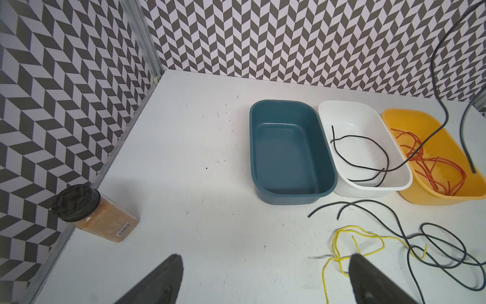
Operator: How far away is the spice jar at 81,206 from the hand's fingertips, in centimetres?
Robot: Estimated at 25.5 centimetres.
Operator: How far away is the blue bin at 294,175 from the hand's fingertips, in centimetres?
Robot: Estimated at 30.5 centimetres.
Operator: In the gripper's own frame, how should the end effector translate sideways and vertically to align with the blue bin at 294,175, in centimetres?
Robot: Aligning the claw with the blue bin at 294,175 in the end effector's frame takes 8.3 centimetres right and 10.6 centimetres down.
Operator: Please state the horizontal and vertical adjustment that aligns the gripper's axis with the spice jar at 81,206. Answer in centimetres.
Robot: Move the gripper 22.3 centimetres left and 5.1 centimetres down.
